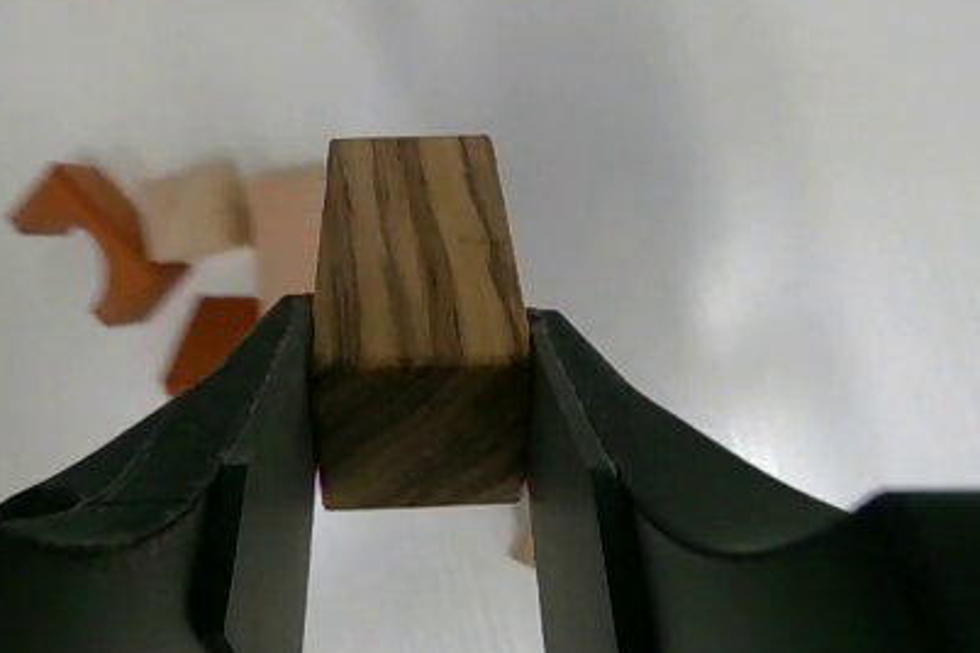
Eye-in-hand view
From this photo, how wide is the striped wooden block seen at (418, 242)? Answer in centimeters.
2.9 cm or so.
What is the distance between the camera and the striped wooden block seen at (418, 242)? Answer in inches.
Estimated at 5.7 in.
